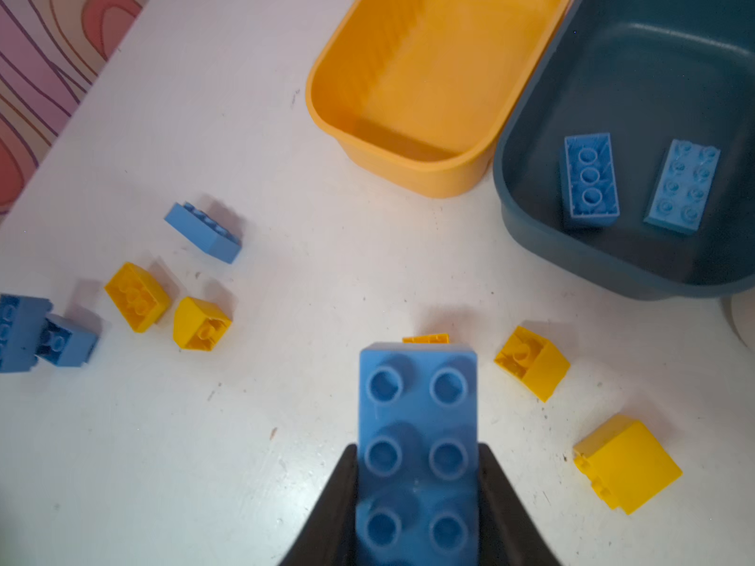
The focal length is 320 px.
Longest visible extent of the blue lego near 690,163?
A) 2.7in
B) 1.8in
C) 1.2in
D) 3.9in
A

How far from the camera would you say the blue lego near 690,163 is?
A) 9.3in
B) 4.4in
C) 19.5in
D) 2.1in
A

